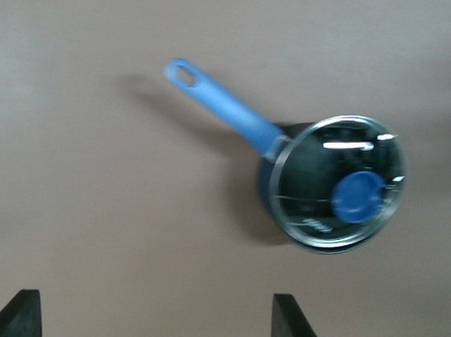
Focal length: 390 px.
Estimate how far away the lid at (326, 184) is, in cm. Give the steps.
Real span ~ 17.0 cm
Edge pixels: (269, 184), (402, 184)
Span in the image = 402 - 269 = 133 px
Distance from the camera = focal length * real span / span in the image = 390 * 17.0 / 133 = 49.8 cm
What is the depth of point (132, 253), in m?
0.56
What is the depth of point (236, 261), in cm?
58.1
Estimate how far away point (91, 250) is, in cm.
55.3
